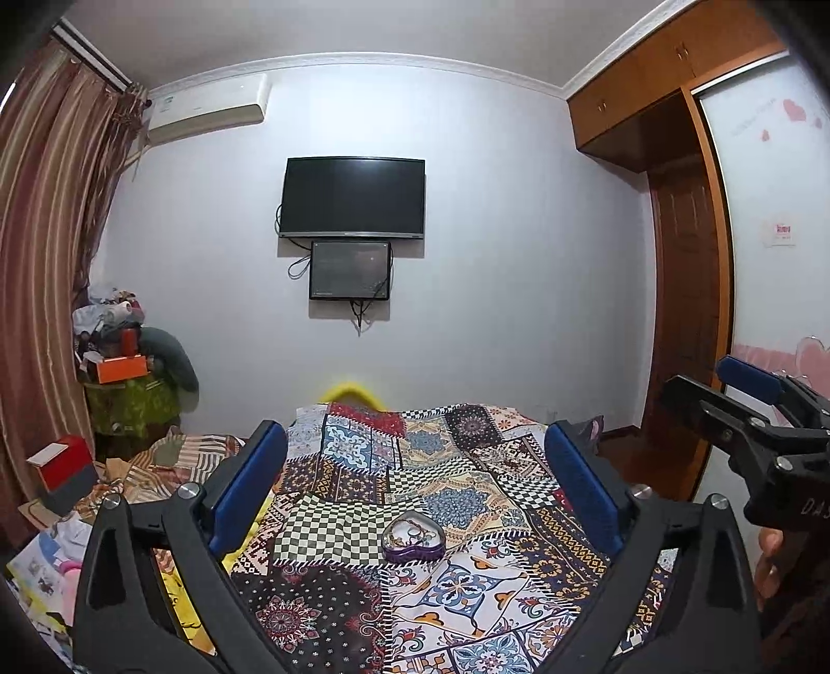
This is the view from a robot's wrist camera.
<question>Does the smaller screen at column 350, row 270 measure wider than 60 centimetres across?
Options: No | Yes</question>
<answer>No</answer>
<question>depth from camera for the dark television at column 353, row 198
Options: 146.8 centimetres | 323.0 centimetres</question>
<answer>146.8 centimetres</answer>
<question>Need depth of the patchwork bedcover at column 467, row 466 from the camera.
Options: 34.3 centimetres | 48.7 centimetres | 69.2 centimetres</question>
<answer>69.2 centimetres</answer>
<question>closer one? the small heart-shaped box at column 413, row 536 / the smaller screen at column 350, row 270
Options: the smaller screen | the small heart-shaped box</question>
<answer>the small heart-shaped box</answer>
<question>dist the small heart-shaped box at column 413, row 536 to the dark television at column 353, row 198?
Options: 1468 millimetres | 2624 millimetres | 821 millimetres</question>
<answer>1468 millimetres</answer>
